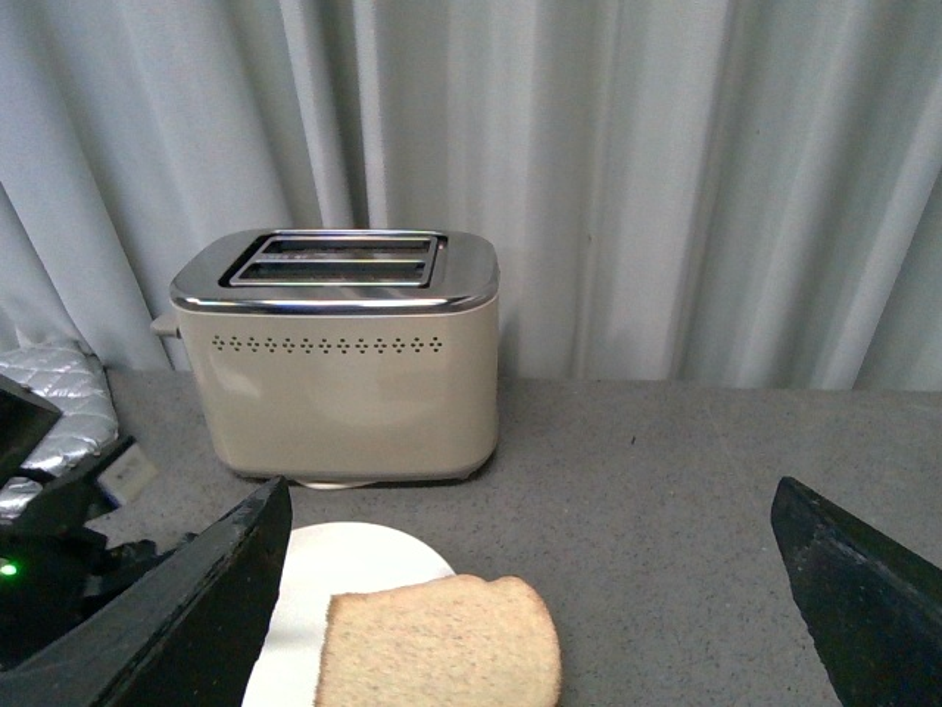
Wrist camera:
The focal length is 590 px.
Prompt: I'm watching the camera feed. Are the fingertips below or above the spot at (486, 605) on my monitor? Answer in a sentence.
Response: In the frame, the fingertips are above the spot at (486, 605).

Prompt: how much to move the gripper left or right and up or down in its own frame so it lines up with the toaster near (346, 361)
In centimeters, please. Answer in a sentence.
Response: To line the gripper up with the toaster near (346, 361) in its own frame, it should move 10.2 centimeters left and 15.0 centimeters down.

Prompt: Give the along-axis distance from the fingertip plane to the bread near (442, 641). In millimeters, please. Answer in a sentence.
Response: The forward distance from the fingertips along the gripper's axis to the bread near (442, 641) is 147 millimeters.

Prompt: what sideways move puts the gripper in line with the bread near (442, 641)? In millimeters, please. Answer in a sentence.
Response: The off-center distance of the bread near (442, 641) from the gripper centerline is 26 millimeters left.

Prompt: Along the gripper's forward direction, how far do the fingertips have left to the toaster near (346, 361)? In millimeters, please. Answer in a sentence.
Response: In the pointing direction, the distance still to close between the jaws and the toaster near (346, 361) is 303 millimeters.

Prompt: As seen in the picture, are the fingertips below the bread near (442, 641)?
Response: No.

